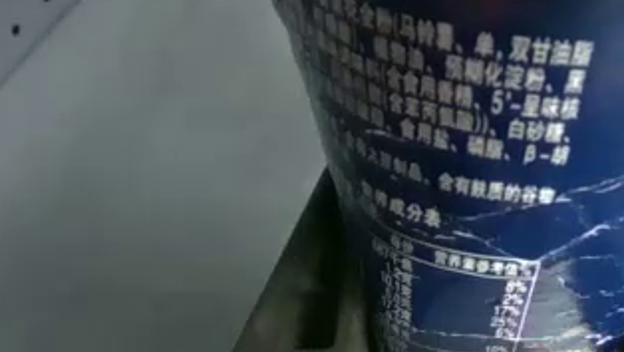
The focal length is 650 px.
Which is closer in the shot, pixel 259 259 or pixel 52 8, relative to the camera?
pixel 259 259

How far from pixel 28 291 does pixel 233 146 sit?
98mm

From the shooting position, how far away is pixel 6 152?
12.45 inches

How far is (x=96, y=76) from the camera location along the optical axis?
1.117ft

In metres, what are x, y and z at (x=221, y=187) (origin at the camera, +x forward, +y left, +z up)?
(0.292, 0.037, -0.005)

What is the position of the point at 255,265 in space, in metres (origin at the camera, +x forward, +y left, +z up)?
(0.267, 0.021, -0.036)

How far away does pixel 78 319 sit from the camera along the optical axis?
265 millimetres

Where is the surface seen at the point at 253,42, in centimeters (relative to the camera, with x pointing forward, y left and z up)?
(34.5, 2.8, 6.8)

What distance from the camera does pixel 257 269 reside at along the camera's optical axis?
0.267 meters

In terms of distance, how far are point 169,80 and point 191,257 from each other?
0.334 ft

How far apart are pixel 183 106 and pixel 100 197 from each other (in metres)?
0.057

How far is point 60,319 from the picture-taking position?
26.6 centimetres

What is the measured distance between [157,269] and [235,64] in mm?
114

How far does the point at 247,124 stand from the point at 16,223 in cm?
10.1

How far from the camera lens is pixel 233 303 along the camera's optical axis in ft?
0.851

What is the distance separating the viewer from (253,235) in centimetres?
27.6

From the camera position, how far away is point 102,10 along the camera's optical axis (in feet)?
1.216

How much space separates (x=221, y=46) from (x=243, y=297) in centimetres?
14.2

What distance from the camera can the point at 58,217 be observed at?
0.961ft

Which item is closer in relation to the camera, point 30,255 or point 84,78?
point 30,255
